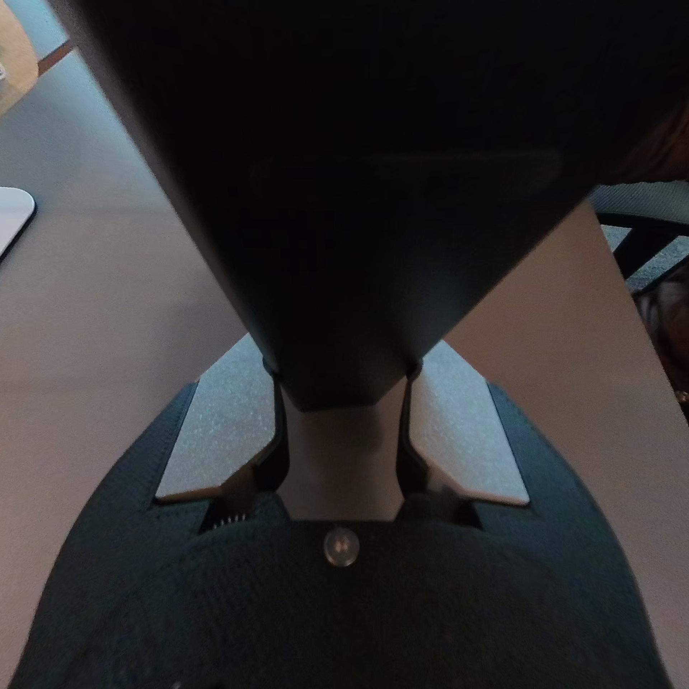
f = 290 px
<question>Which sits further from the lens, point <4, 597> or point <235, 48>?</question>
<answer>Point <4, 597>.</answer>
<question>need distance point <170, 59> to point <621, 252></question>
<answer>24 in.</answer>
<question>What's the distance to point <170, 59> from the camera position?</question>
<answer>1 in.</answer>
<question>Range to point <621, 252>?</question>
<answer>18 in.</answer>
